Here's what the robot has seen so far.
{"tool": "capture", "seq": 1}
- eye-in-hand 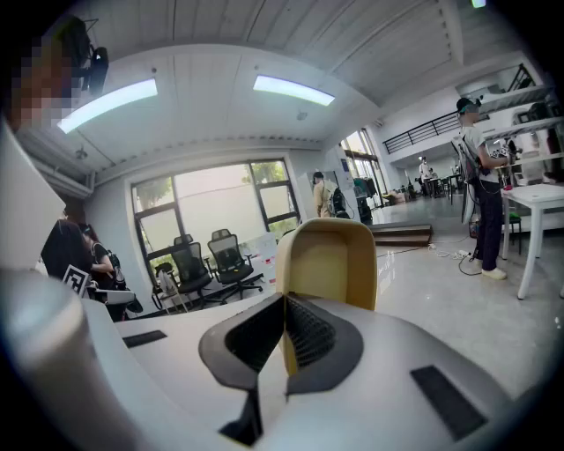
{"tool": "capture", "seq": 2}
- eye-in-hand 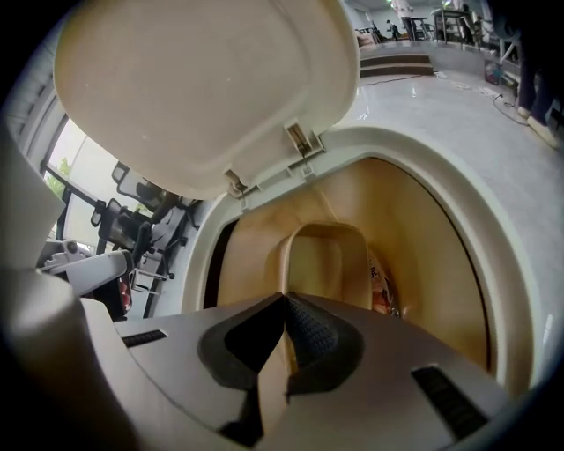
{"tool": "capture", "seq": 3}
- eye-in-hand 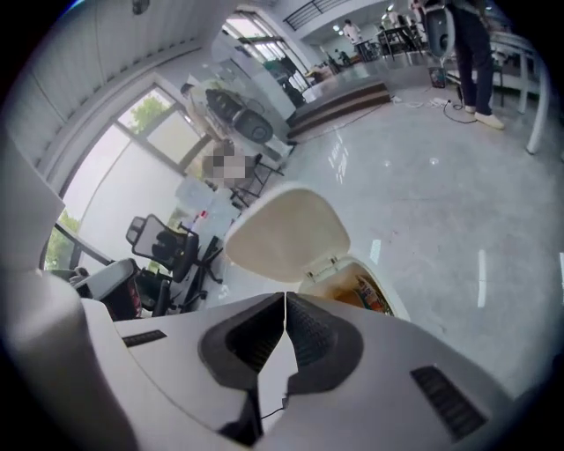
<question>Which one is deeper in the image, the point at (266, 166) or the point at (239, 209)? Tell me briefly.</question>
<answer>I think the point at (239, 209).</answer>
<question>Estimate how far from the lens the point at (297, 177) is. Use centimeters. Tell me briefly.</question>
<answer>Around 132 cm.</answer>
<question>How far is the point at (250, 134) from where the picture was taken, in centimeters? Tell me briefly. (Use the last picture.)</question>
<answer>It's about 124 cm away.</answer>
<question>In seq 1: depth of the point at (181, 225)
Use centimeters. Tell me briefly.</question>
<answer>Approximately 209 cm.</answer>
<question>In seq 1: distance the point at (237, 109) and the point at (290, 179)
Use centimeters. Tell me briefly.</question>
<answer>That's roughly 186 cm.</answer>
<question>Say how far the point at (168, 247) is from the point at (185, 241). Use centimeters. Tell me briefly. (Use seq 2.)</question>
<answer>Roughly 30 cm.</answer>
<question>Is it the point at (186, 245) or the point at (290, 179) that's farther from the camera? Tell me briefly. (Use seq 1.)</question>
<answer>The point at (290, 179), I'd say.</answer>
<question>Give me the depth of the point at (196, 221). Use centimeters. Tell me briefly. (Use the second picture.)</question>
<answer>Close to 127 cm.</answer>
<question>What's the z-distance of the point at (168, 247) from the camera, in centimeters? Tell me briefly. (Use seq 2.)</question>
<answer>Roughly 128 cm from the viewpoint.</answer>
